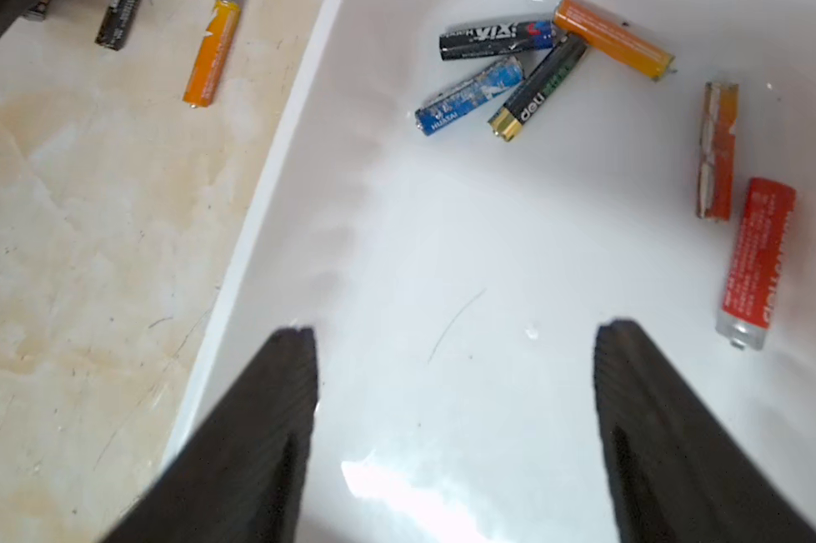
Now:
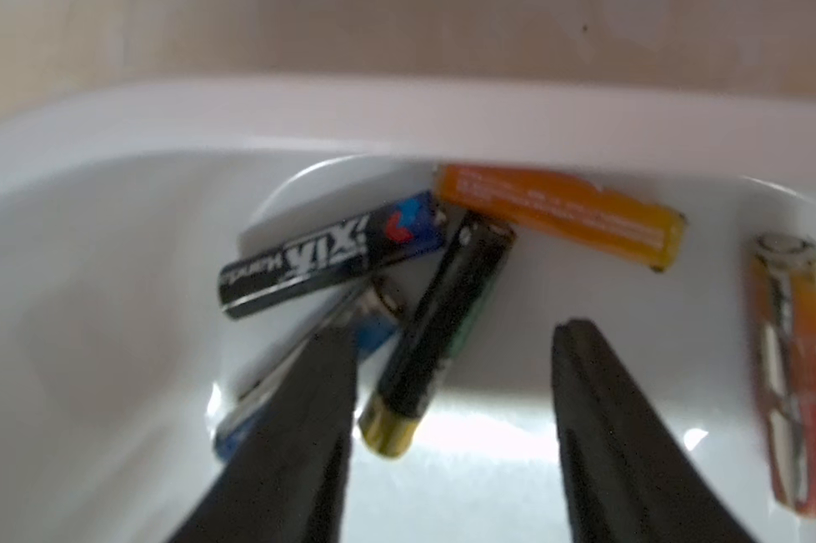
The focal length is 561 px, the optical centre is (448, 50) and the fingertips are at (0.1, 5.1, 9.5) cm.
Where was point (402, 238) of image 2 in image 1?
[534, 32]
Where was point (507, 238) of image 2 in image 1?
[584, 47]
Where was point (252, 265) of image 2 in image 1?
[457, 32]
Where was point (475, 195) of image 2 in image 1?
[573, 21]
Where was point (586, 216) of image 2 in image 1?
[625, 41]
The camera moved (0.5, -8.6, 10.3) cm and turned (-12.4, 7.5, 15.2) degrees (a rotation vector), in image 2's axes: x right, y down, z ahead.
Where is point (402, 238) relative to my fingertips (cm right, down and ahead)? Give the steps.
Match in image 1: (534, 32)
Lens distortion: small
Corrected for the turn = (534, 32) rotated by (12.4, -7.5, -15.2) degrees = (438, -103)
Disparity in y = -103 - 238 = -341 px
Pixels from centre = -103 - 50 = -153 px
Depth = (focal length * move down - pixels from centre * move ahead) / disparity = (561 * (-8.6) - (-153) * 10.3) / (-341) = (-4824.6 - (-1575.9)) / (-341) = -3248.7 / (-341) = 9.5 cm
Right of the camera ≈ -0.8 cm
Down from the camera ≈ 3.0 cm
Offset = (right, down, depth) - fingertips = (-0.8, 3.0, 9.5) - (0.1, 5.1, 9.5) = (-0.9, -2.1, 0.0) cm
Between the fingers? no
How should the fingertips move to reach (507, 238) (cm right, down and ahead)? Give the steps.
Match in image 1: (584, 47)
Lens distortion: small
Corrected for the turn = (584, 47) rotated by (12.4, -7.5, -15.2) degrees = (490, -100)
Disparity in y = -100 - 238 = -338 px
Pixels from centre = -100 - 50 = -150 px
Depth = (focal length * move down - pixels from centre * move ahead) / disparity = (561 * (-8.6) - (-150) * 10.3) / (-338) = (-4824.6 - (-1545)) / (-338) = -3279.6 / (-338) = 9.7 cm
Right of the camera ≈ 1.0 cm
Down from the camera ≈ 3.0 cm
Offset = (right, down, depth) - fingertips = (1.0, 3.0, 9.7) - (0.1, 5.1, 9.5) = (0.9, -2.1, 0.2) cm
Between the fingers? maybe
